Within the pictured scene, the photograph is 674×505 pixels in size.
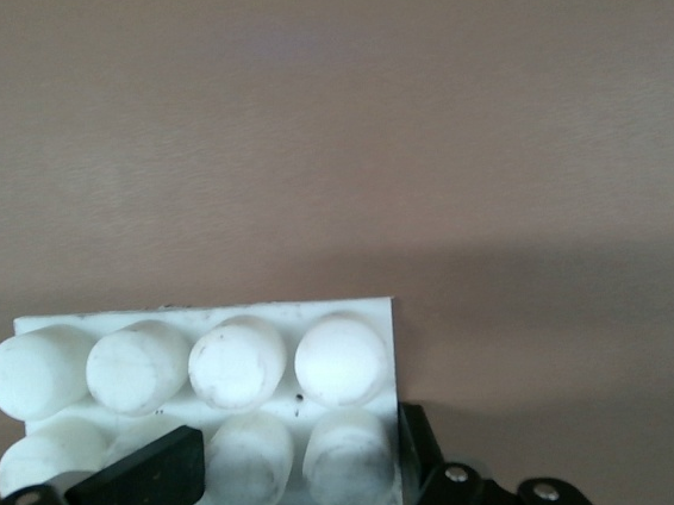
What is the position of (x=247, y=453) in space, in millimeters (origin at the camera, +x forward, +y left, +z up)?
(137, 27, -60)

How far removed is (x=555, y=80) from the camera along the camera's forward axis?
146 millimetres

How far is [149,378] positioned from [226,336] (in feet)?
0.09

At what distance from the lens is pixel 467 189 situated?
0.488ft

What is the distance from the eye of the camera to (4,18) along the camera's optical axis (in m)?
0.15

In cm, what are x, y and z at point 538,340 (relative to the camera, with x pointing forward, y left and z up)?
(14.9, -6.5, -2.8)

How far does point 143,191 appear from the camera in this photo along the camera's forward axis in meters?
0.15

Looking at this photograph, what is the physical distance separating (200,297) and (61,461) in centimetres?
6.4

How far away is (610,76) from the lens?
145 millimetres

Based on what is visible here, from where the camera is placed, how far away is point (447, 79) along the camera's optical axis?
0.484ft

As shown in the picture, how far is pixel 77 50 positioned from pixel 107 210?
0.06 metres

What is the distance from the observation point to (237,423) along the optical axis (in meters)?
0.14

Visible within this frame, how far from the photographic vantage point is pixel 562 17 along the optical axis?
0.14 m

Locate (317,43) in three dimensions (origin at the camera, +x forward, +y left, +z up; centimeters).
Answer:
(14.9, 0.6, 6.8)

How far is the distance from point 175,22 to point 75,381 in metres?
0.12

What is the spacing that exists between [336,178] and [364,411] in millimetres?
75

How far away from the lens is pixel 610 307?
147 millimetres

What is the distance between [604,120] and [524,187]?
3.2 centimetres
